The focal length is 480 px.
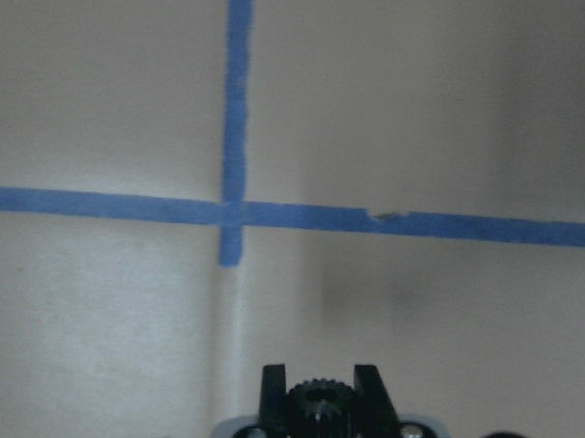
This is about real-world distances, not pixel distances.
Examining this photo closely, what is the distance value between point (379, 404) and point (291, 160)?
0.100 meters

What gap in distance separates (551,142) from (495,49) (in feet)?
0.143

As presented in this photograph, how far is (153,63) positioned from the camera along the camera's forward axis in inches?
7.45

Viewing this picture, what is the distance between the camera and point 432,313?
0.201 m

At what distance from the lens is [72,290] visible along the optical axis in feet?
0.648

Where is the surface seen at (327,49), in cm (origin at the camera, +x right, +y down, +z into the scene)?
(1.4, -6.7, 19.0)

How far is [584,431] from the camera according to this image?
0.208 metres

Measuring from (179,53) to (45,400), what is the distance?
15.5 cm

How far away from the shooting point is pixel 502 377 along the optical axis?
20.5 centimetres

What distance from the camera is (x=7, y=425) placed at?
0.666 ft

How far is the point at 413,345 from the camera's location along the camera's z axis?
0.202 metres

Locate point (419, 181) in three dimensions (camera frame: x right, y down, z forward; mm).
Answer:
(51, -15, 196)

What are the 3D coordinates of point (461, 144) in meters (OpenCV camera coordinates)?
(0.068, -0.030, 0.195)

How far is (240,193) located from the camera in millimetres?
195

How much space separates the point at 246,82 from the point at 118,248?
8.5 cm

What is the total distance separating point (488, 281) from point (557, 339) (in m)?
0.039

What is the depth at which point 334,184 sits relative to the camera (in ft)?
0.641
